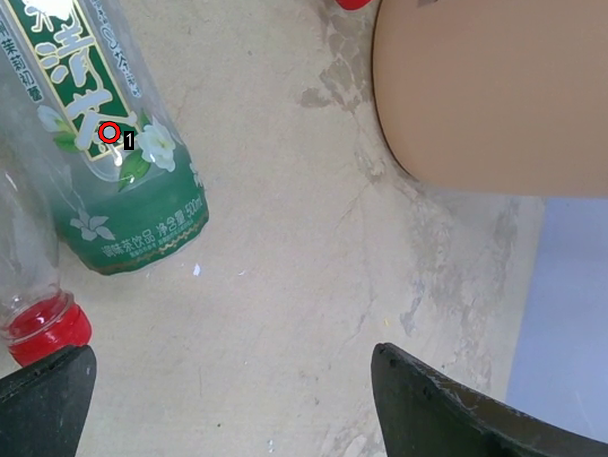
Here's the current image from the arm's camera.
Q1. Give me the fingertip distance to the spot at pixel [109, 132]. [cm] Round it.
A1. 9

